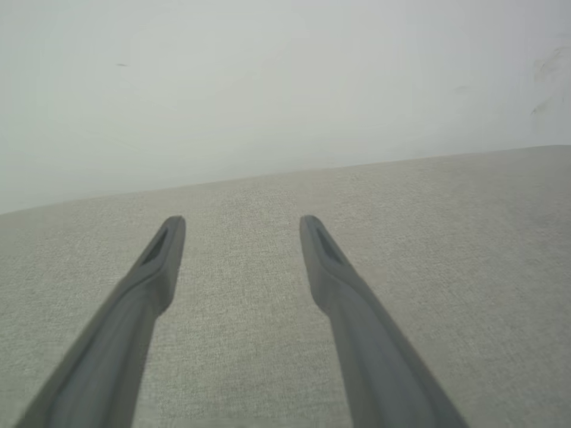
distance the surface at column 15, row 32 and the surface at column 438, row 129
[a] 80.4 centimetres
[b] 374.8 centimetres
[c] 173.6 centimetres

[a] 80.4 centimetres

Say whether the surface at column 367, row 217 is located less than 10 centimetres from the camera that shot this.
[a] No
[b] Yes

[a] No

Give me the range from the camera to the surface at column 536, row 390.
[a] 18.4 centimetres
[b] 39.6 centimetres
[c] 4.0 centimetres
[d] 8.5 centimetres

[a] 18.4 centimetres

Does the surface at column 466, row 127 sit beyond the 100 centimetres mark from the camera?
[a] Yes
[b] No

[b] No

